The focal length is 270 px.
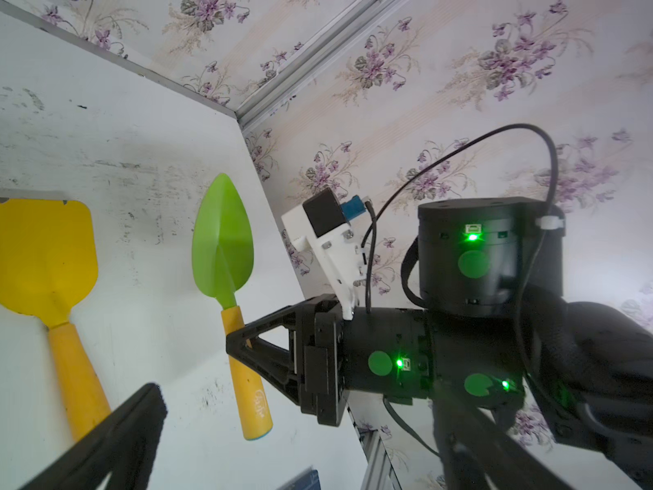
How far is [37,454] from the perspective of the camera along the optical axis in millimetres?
174

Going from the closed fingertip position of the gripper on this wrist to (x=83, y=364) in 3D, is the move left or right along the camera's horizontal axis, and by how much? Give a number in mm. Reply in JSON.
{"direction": "left", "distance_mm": 182}

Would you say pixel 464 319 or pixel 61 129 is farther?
pixel 61 129

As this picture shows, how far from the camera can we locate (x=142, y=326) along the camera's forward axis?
0.265m

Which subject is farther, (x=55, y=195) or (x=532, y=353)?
(x=55, y=195)

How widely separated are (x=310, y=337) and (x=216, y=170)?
0.371 metres

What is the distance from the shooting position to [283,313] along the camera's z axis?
0.213 metres

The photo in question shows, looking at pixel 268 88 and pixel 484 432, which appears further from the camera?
pixel 268 88

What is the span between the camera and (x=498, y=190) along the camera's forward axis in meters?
0.525

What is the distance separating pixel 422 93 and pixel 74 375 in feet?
2.057

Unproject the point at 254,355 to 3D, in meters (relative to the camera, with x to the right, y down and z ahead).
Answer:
(-0.060, 0.085, 0.222)

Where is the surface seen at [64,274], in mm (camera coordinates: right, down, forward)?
(-223, 23, 214)

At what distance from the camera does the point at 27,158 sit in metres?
0.228

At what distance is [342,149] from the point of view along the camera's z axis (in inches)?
23.76

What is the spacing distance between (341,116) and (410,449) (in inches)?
26.95

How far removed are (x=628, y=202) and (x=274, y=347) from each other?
0.584 metres

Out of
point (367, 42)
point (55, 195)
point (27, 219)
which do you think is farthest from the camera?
point (367, 42)

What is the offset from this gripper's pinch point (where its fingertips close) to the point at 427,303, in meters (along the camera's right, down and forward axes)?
(0.075, -0.013, 0.096)

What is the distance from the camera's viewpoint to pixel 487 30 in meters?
0.495

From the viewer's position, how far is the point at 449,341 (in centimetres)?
18.2

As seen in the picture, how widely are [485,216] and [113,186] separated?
35.5 centimetres

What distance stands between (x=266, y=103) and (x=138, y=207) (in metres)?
0.423

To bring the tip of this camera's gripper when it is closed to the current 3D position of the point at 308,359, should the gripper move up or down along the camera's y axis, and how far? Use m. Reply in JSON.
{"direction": "down", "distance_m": 0.022}

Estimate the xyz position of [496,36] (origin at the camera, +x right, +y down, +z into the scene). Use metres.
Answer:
(0.289, -0.334, 0.493)

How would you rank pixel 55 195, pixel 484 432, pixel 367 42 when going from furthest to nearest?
pixel 367 42 → pixel 55 195 → pixel 484 432

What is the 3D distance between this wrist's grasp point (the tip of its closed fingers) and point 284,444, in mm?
351

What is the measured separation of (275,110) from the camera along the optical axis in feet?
2.102
